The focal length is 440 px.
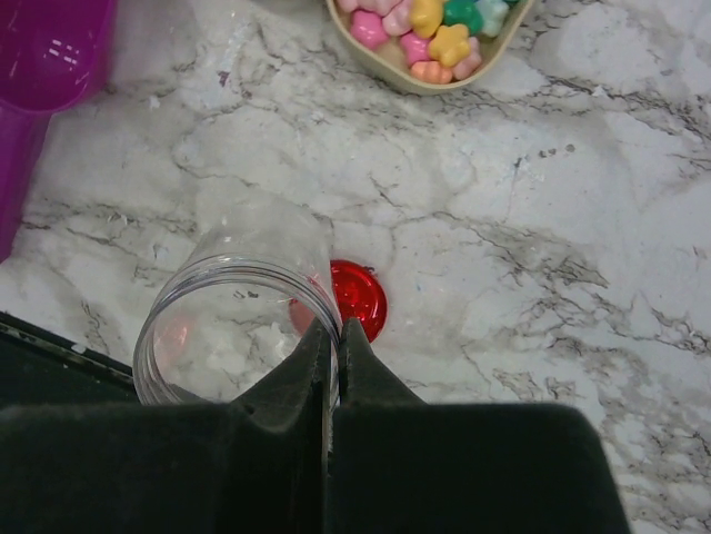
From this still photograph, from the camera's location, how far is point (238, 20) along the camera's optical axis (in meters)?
0.258

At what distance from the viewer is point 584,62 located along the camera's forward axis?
269 mm

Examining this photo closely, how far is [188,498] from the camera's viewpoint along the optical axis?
32 mm

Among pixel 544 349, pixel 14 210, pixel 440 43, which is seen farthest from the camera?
pixel 544 349

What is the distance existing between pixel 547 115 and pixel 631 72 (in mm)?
58

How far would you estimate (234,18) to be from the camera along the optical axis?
0.257 m

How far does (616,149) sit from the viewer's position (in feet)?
0.930

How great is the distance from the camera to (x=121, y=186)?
28.0 centimetres

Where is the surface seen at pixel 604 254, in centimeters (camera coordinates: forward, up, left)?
(30.1, 1.1, -17.1)

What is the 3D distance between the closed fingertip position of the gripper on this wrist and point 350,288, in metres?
0.145

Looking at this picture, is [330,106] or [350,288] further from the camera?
[350,288]

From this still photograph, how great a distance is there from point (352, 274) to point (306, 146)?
0.287 feet

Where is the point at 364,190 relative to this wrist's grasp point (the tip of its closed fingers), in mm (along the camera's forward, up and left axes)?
(137, 71, -10)

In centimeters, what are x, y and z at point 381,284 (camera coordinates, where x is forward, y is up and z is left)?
(30.2, -1.0, -1.6)

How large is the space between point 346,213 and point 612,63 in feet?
0.630

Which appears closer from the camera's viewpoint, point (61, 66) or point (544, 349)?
point (61, 66)

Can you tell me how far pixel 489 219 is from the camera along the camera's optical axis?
29.3 cm

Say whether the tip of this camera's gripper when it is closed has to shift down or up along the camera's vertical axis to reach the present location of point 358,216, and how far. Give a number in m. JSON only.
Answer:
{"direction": "up", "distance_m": 0.055}

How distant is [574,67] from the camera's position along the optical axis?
0.886 ft

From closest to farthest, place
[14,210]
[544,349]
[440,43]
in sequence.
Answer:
[440,43]
[14,210]
[544,349]

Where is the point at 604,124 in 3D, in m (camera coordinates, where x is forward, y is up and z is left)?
(0.279, 0.094, -0.159)

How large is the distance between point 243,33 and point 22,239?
0.199m

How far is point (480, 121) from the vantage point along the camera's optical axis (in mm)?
277

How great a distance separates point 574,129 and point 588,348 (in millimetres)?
157

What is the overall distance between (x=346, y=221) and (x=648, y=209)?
0.207 m

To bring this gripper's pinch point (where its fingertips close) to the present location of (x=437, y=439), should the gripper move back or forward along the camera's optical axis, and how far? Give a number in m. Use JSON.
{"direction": "back", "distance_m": 0.116}
